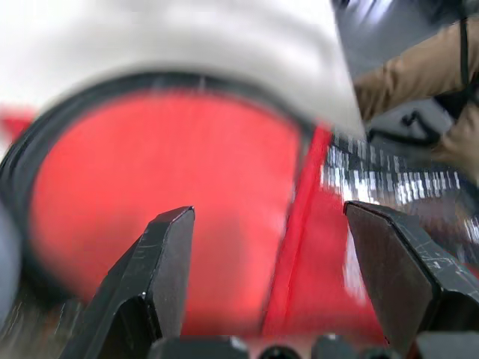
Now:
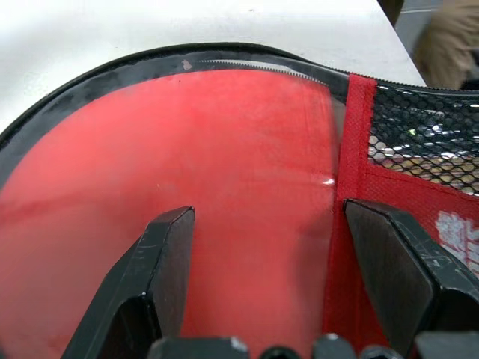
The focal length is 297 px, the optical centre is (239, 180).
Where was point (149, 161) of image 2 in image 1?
[160, 158]
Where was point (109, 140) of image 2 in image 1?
[131, 138]
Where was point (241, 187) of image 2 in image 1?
[220, 187]
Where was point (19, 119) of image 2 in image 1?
[62, 108]
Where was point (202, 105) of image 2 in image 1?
[201, 126]
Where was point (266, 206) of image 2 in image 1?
[235, 202]
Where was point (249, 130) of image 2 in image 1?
[231, 151]
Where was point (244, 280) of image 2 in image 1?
[214, 245]
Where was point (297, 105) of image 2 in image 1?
[265, 140]
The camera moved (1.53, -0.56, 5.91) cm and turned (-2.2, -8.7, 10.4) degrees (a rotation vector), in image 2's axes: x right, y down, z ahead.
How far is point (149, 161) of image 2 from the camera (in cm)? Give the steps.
In image 1: (160, 158)
Lens distortion: small
With the camera's turn undone = (160, 158) rotated by (2.2, 8.7, -10.4) degrees = (203, 158)
Parallax in x = 203 − 149 = 54 px
Pixels from centre = 203 − 239 = -36 px
Depth = (focal length × move right − pixels from centre × move ahead) ÷ parallax = (297 × 1.53 − (-36) × 5.91) ÷ 54 = (454.41 − (-212.76)) ÷ 54 = 667.17 ÷ 54 = 12.4 cm
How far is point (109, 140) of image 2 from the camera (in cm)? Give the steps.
In image 1: (131, 138)
Lens distortion: small
With the camera's turn undone = (131, 138) rotated by (2.2, 8.7, -10.4) degrees = (173, 144)
Parallax in x = 173 − 109 = 64 px
Pixels from centre = 173 − 239 = -66 px
Depth = (focal length × move right − pixels from centre × move ahead) ÷ parallax = (297 × 1.53 − (-66) × 5.91) ÷ 64 = (454.41 − (-390.06)) ÷ 64 = 844.47 ÷ 64 = 13.2 cm
